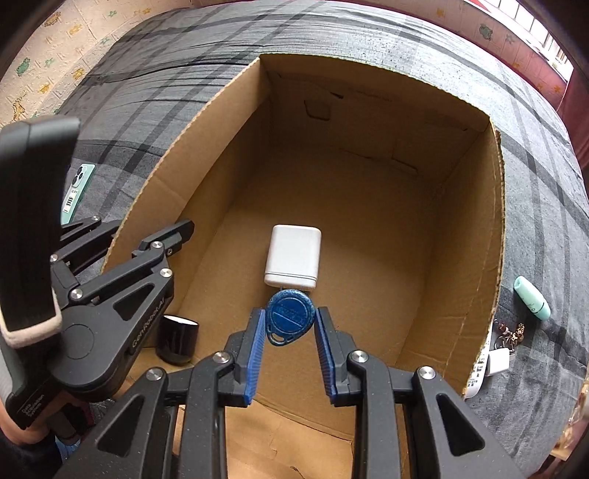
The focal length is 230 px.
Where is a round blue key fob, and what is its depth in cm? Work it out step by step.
Pixel: (290, 311)
Edges: (289, 289), (291, 342)
Span in pixels = √((291 − 289)² + (342 − 289)²) = 53 px
True span ≈ 2.9 cm
Distance from the camera = focal length × true span / span in pixels = 230 × 2.9 / 53 = 12.6 cm
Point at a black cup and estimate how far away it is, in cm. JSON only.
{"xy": [177, 339], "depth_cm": 17.3}
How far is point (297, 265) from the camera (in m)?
0.179
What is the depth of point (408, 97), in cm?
13.5
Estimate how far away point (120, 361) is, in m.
0.067
